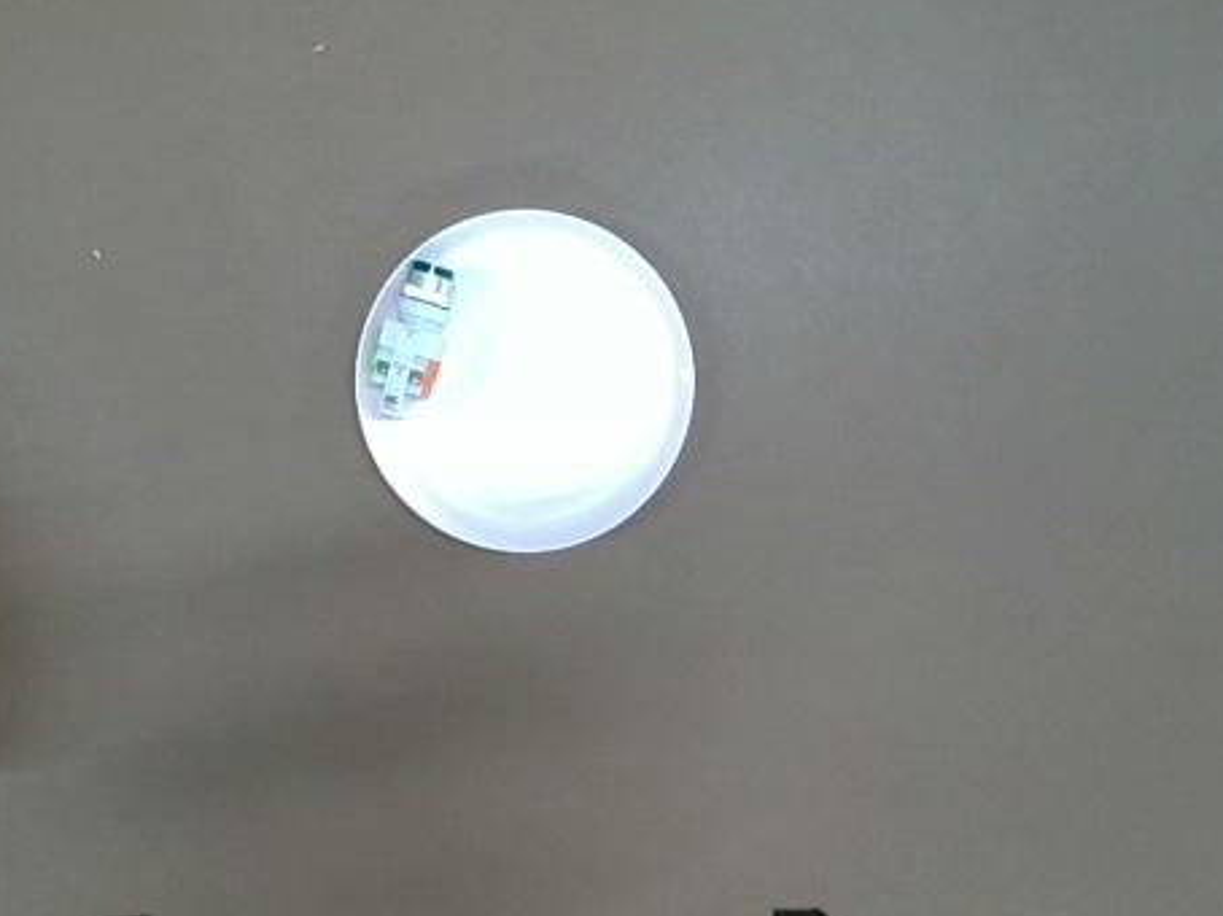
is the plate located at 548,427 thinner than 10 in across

yes

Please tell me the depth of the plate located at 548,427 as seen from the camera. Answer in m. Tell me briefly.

The estimated depth of the plate located at 548,427 from the camera is 0.585 m.

